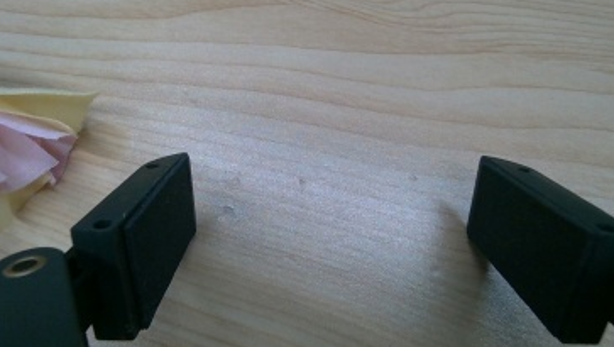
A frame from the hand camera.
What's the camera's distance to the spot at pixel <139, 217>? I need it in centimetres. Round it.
6 cm
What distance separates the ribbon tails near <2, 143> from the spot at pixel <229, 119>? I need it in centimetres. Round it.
6 cm
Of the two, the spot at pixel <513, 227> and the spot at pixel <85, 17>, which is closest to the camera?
the spot at pixel <513, 227>
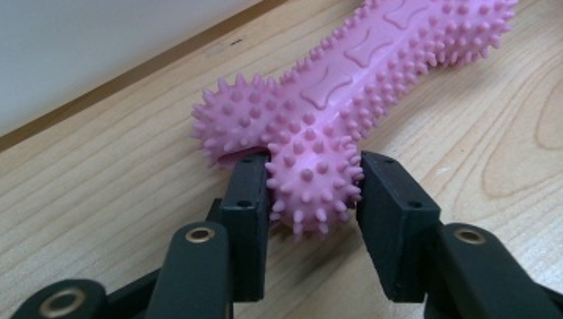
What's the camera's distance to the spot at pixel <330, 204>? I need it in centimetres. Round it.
8 cm
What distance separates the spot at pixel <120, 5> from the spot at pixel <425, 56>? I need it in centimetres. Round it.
9 cm
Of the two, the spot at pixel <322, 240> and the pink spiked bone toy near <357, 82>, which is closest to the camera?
the pink spiked bone toy near <357, 82>
